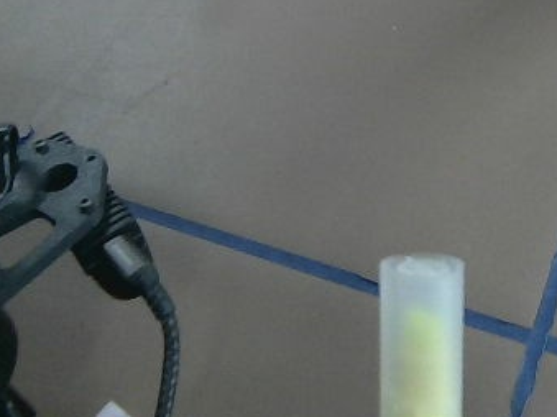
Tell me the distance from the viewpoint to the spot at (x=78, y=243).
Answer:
~290 mm
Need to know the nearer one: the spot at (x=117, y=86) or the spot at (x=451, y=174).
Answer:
the spot at (x=451, y=174)
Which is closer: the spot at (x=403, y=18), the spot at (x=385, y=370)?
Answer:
the spot at (x=385, y=370)
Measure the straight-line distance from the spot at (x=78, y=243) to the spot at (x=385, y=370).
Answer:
~173 mm
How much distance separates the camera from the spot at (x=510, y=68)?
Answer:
~523 mm
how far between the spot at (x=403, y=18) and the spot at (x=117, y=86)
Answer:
~230 mm
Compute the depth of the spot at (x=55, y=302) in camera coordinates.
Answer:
~498 mm
